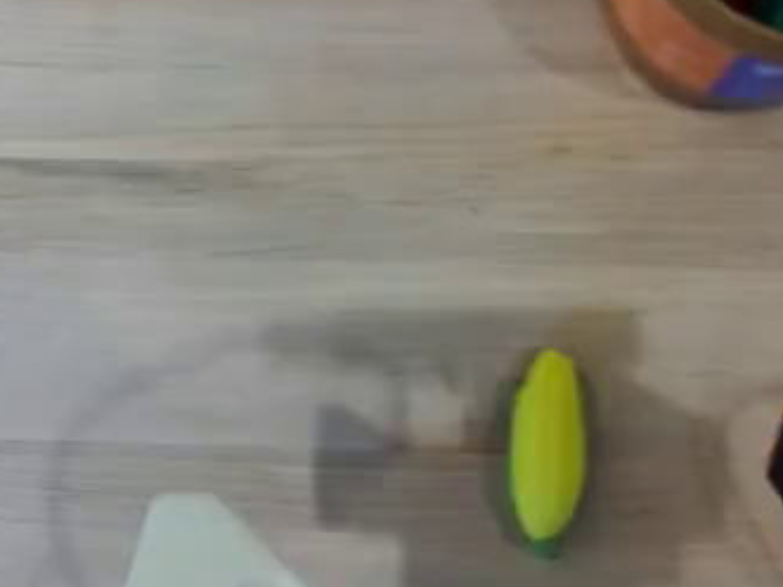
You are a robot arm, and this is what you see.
the vegetable long side - 3.6 inches
width across the vegetable - 1.3 inches
range to the empty holder - 13.8 inches
the vegetable camera range - 15.0 inches
